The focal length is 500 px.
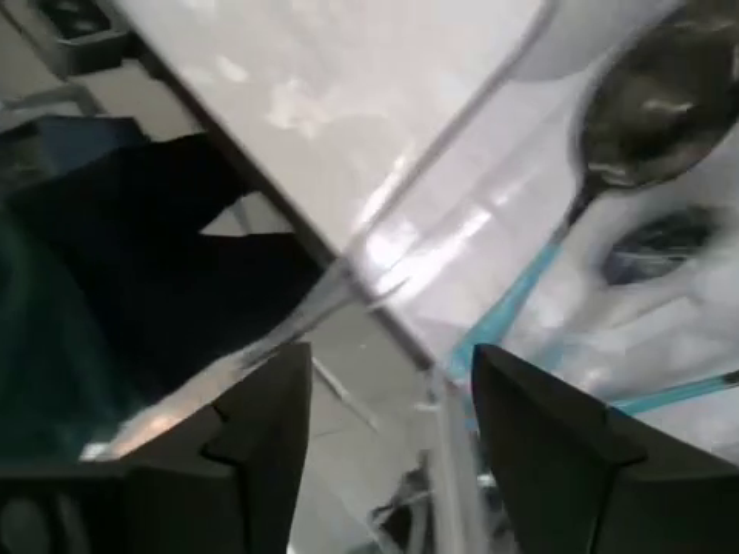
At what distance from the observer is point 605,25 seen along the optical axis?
168 millimetres

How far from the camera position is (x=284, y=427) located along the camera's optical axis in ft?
0.254

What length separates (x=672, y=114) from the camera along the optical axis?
164mm

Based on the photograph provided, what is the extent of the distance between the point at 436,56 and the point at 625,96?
0.076 meters

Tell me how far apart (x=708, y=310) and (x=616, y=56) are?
0.098 meters

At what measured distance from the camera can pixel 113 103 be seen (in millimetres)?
1239

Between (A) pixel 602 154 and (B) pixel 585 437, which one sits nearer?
(B) pixel 585 437

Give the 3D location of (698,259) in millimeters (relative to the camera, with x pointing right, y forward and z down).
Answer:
(117, 183, -6)

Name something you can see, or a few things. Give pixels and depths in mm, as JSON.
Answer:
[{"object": "silver spoon bowl", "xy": [675, 85], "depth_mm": 160}]

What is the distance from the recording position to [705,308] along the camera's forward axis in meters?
0.189

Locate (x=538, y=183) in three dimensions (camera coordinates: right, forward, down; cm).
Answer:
(6.9, 20.7, -3.8)

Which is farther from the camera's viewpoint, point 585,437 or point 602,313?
point 602,313

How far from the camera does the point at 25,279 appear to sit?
507mm

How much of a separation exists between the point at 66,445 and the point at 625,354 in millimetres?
537

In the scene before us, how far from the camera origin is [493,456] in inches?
3.75

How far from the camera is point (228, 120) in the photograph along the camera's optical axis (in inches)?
12.19

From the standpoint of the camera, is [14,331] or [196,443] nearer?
[196,443]

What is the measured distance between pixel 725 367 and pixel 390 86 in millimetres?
179
